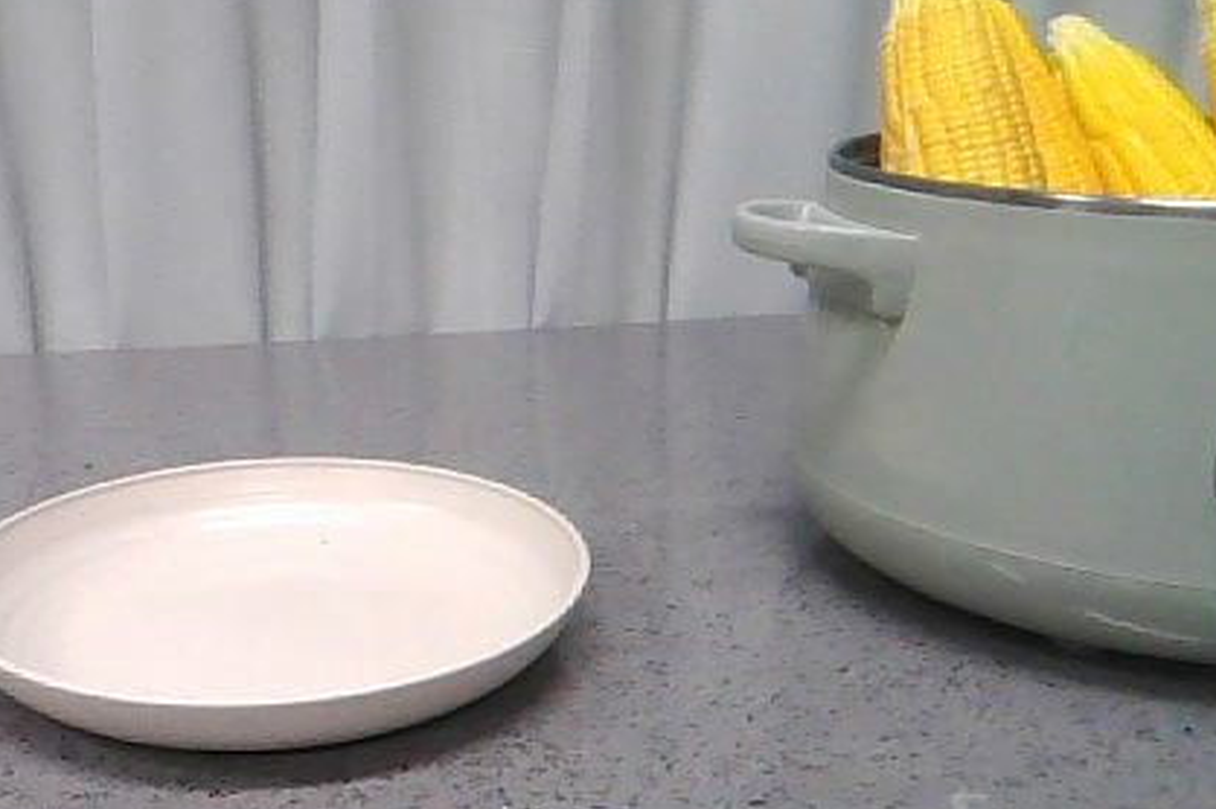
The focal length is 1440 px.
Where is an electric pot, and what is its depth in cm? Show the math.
Location: (1092, 417)
Edge pixels: (1034, 629), (1093, 197)
Size in pixels = sqrt((1093 - 1034)**2 + (629 - 197)**2) = 436 px
Physical size ~ 12.3 cm
Depth = focal length * physical size / size in pixels = 1440 * 12.3 / 436 = 40.6 cm
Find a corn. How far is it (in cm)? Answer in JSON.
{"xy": [1159, 144], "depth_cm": 50.4}
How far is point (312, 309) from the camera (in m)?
0.853
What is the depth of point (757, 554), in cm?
52.3
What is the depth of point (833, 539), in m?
0.533
